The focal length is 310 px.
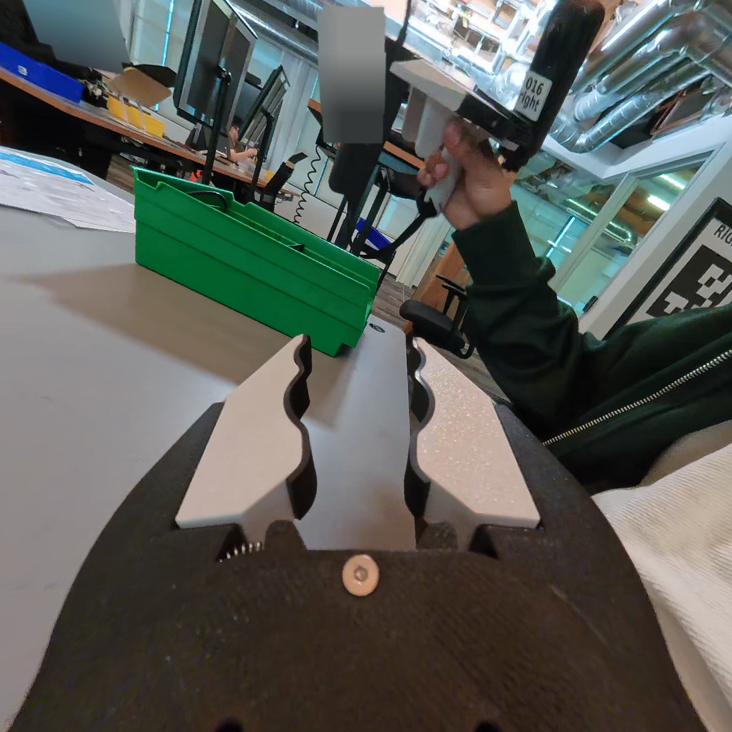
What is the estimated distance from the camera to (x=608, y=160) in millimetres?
3421

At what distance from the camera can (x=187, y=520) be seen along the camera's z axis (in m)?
0.062

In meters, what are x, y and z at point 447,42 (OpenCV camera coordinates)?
(0.913, -3.608, 3.429)

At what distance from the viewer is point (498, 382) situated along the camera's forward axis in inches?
16.21

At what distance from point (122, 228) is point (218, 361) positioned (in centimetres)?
33.4

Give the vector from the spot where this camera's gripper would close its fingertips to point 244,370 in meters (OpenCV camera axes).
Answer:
(-0.113, 0.018, 0.132)

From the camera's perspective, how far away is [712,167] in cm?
215.6

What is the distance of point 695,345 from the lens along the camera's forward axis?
10.91 inches

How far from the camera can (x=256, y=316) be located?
37.9 centimetres

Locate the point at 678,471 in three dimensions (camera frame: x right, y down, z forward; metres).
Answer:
(0.208, 0.070, 0.205)

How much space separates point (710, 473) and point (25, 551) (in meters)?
0.350

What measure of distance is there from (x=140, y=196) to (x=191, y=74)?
93.6 centimetres

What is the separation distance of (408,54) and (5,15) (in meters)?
2.995

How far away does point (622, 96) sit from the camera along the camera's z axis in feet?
8.156

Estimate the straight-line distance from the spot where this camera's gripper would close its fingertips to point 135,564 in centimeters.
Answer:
11.7

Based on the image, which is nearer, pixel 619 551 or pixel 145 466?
pixel 619 551

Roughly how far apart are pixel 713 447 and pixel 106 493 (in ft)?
1.232

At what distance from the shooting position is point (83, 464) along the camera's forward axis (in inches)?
6.13

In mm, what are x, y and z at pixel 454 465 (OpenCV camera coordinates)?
(21, 24, 73)

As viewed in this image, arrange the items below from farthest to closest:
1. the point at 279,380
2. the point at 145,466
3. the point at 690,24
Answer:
the point at 690,24, the point at 145,466, the point at 279,380

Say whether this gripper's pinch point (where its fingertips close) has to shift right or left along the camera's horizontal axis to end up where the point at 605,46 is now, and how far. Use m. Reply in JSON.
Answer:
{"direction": "right", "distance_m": 1.595}

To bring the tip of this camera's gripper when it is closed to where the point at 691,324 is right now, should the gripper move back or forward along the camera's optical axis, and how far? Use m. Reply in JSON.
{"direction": "forward", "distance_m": 0.133}

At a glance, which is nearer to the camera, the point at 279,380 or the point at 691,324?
the point at 279,380

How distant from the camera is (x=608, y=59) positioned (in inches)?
81.80

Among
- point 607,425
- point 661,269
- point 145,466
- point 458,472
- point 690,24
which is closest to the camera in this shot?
point 458,472

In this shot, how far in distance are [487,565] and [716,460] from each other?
23.9 cm

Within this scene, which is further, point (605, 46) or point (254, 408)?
point (605, 46)
